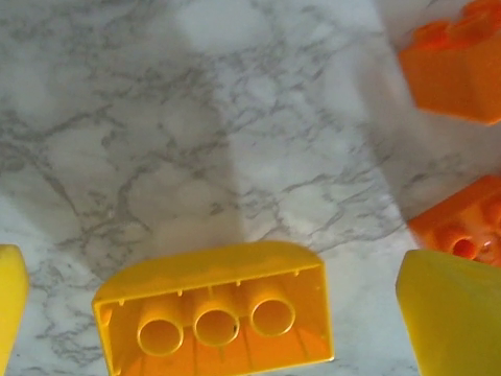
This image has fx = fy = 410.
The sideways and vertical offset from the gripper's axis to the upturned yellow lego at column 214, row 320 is 0.1 centimeters to the right and 2.9 centimeters down.
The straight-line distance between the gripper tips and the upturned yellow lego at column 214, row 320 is 3.0 centimeters.
